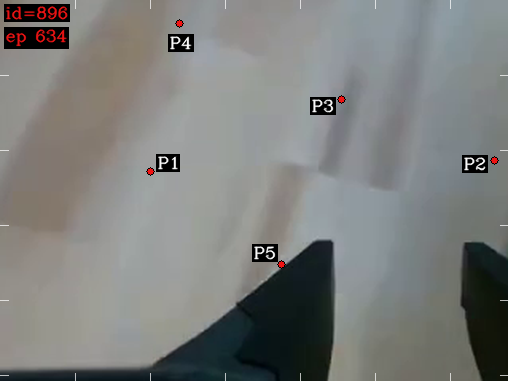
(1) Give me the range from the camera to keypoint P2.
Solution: 186 millimeters
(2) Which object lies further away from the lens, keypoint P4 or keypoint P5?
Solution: keypoint P4
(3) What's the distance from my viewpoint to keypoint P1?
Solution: 192 millimeters
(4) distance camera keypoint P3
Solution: 198 millimeters
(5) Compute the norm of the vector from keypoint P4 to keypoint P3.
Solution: 72 millimeters
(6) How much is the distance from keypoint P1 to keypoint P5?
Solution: 57 millimeters
